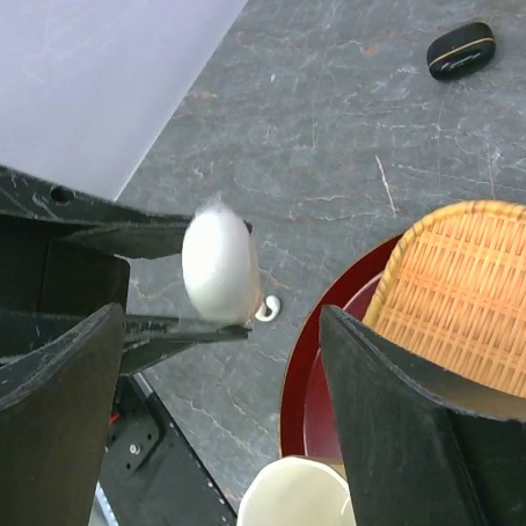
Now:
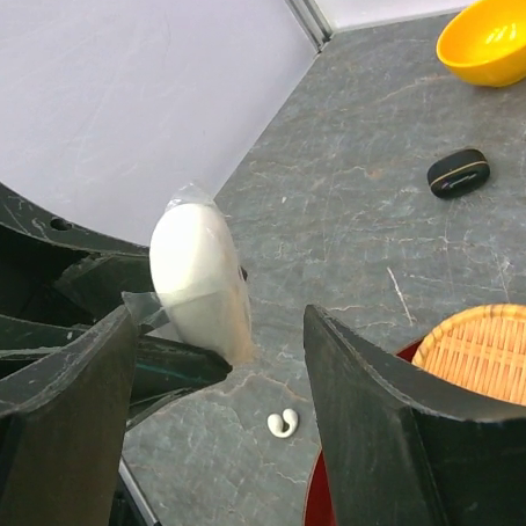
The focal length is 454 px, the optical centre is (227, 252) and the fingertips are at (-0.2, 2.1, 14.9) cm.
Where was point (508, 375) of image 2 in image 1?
[480, 270]
